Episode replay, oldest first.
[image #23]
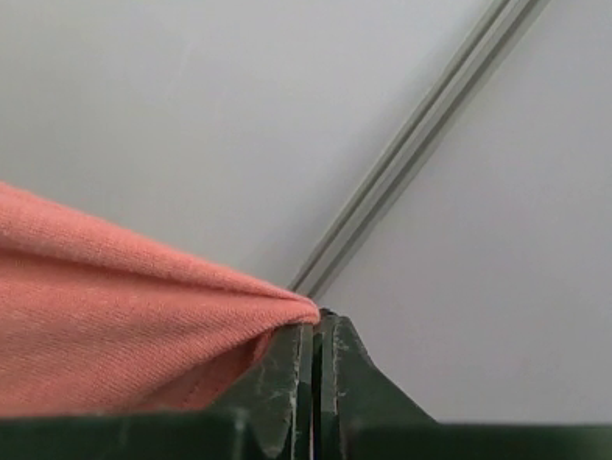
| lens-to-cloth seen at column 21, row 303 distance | 140 millimeters |
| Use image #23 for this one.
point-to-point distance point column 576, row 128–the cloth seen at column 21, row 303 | 465 millimeters |
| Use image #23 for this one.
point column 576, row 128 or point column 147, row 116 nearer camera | Point column 576, row 128 |
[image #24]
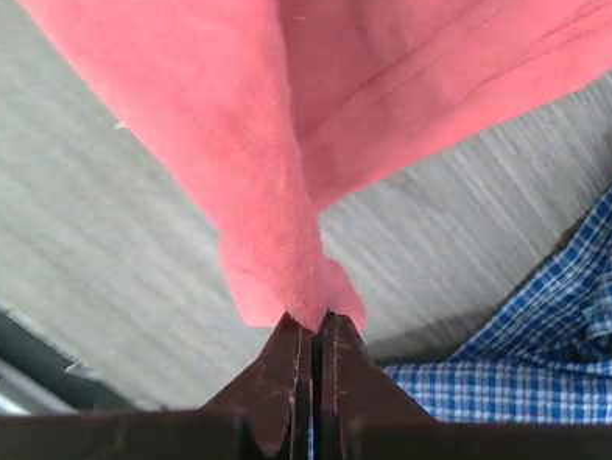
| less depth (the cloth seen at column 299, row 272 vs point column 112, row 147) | The cloth seen at column 299, row 272 |
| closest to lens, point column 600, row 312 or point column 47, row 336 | Point column 600, row 312 |
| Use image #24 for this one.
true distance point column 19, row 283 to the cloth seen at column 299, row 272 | 145 millimeters |
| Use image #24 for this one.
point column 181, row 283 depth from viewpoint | 229 millimeters |
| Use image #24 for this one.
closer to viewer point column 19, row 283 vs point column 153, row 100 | Point column 153, row 100 |
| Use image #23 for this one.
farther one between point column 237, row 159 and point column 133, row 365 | Point column 237, row 159 |
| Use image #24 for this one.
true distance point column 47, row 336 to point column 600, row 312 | 205 millimeters |
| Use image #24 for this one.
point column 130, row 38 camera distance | 166 millimeters |
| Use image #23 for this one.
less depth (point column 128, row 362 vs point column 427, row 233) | Point column 128, row 362 |
